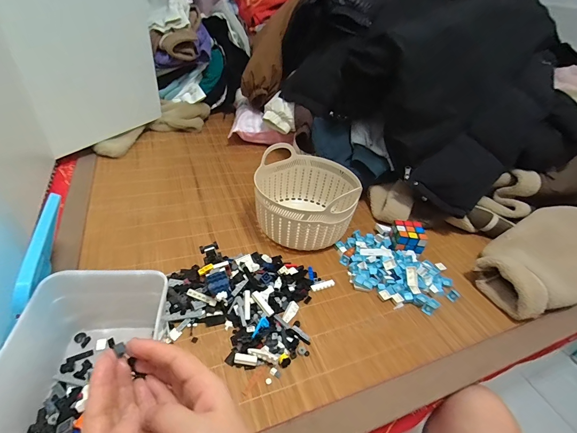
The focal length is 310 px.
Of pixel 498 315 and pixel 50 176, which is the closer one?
pixel 498 315

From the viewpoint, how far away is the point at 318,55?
876 mm

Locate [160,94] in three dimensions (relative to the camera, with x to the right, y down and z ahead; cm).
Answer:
(-42.4, -40.1, 101.0)

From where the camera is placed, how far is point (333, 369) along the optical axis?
459 millimetres

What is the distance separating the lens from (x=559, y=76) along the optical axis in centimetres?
122.2

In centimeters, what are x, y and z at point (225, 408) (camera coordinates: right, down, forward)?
(-4.8, 14.4, 23.0)

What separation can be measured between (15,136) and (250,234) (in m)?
0.537

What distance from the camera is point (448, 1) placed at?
0.793 metres

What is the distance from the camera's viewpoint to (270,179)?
736mm

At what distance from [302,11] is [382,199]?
0.571 m

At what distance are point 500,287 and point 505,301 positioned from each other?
0.025m

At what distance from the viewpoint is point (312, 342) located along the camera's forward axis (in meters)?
0.489

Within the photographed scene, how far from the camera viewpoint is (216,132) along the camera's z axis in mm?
1067

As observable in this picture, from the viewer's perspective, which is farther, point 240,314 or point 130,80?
point 130,80

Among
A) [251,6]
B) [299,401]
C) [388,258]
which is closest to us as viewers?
[299,401]

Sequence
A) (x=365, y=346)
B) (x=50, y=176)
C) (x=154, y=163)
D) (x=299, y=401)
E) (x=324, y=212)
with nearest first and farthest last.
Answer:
(x=299, y=401)
(x=365, y=346)
(x=324, y=212)
(x=50, y=176)
(x=154, y=163)

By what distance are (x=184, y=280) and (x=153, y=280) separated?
114 mm

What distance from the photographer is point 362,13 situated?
0.776 meters

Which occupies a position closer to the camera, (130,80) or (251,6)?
(130,80)

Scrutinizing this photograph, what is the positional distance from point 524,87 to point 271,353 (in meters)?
0.836

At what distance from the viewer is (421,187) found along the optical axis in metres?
0.711

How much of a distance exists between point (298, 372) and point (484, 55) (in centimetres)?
86.5

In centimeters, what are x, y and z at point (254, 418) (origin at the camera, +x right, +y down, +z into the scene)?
(-4.5, 26.3, 39.8)
